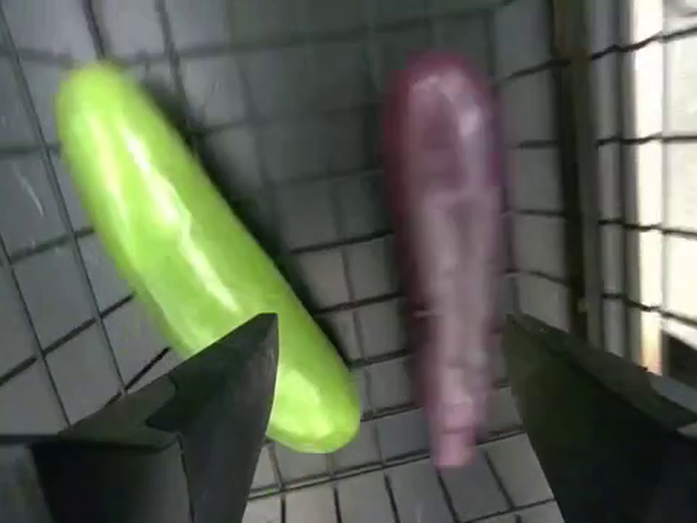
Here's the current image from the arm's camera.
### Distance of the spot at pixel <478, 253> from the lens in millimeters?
Approx. 183 mm

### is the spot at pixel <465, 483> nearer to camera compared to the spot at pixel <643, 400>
No

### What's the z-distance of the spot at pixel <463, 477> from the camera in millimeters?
Approx. 242 mm

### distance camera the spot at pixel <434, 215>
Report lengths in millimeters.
Approx. 173 mm

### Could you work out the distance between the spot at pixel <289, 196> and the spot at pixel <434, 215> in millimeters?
Approx. 64 mm

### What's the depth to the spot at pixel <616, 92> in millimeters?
Approx. 188 mm

